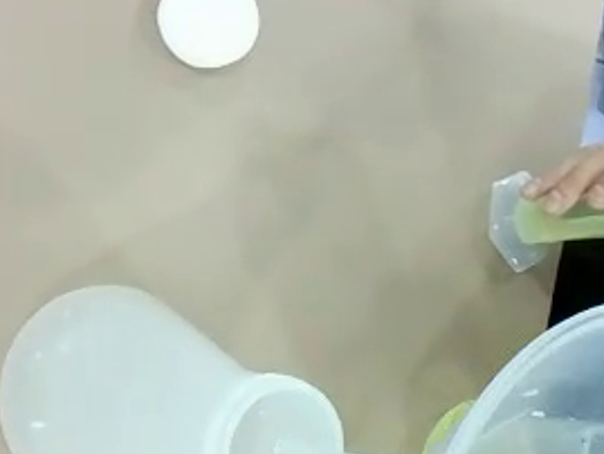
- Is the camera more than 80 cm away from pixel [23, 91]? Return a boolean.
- false
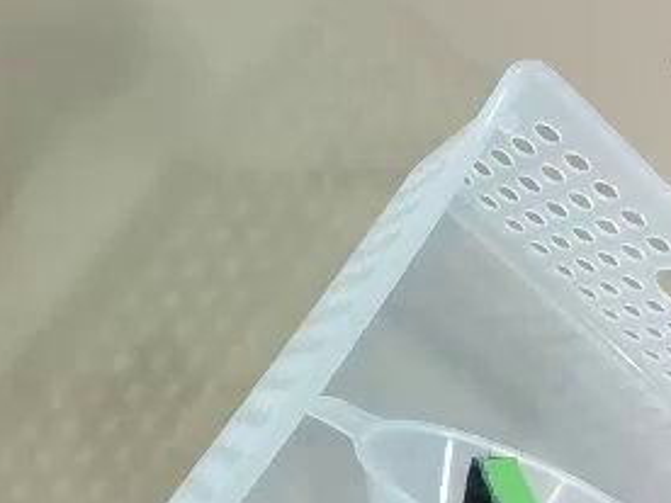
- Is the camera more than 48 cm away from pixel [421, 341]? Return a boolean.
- false
